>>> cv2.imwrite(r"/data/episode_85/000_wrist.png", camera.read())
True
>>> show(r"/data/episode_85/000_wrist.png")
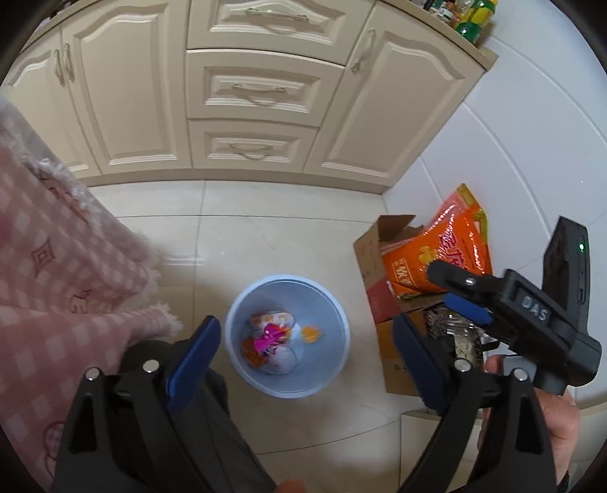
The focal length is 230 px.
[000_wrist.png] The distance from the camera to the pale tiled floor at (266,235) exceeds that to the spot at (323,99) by 25.1cm.
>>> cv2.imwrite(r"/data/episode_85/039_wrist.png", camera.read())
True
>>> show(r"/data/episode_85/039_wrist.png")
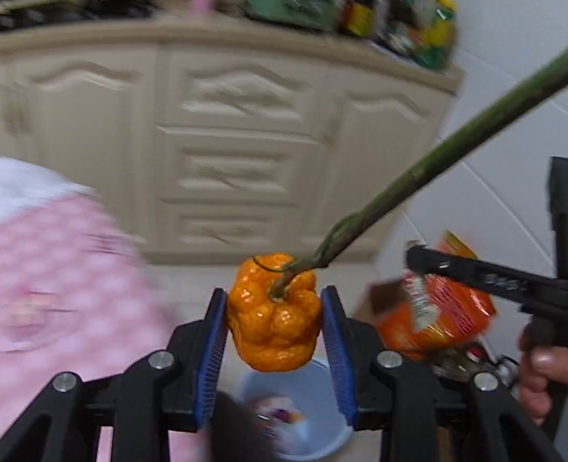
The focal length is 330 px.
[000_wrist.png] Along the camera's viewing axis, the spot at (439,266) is 14.9cm out.
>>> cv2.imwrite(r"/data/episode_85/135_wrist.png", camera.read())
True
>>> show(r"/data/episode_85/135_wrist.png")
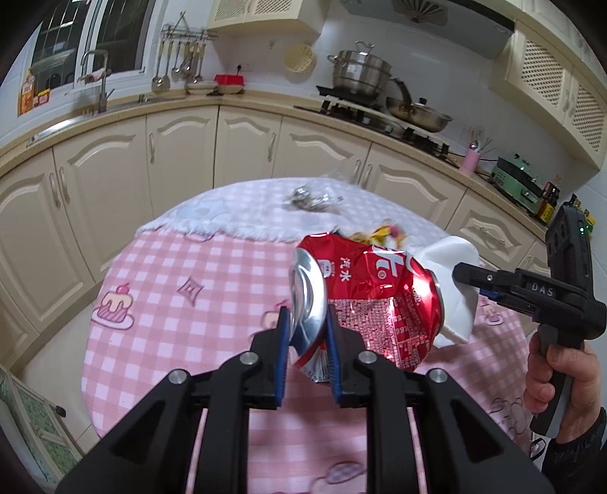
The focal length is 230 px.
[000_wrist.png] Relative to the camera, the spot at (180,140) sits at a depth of 60.6cm.
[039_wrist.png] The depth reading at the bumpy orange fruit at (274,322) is 10.4cm.
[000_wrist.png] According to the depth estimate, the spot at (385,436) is 60.9cm from the camera.
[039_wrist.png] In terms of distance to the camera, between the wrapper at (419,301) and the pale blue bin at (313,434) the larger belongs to the pale blue bin.
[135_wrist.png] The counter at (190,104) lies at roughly 83.6cm from the camera.
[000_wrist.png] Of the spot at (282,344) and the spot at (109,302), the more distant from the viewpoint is the spot at (282,344).
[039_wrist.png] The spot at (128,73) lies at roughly 62.3cm from the camera.
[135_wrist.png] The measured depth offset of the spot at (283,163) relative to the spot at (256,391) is 95.3cm.
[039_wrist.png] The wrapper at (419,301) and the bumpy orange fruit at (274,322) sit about 17.5cm from each other.
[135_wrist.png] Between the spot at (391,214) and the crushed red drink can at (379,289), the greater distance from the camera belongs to the spot at (391,214).
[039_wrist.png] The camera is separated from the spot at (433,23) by 73.2cm.
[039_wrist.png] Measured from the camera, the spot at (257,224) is 104.0cm away.
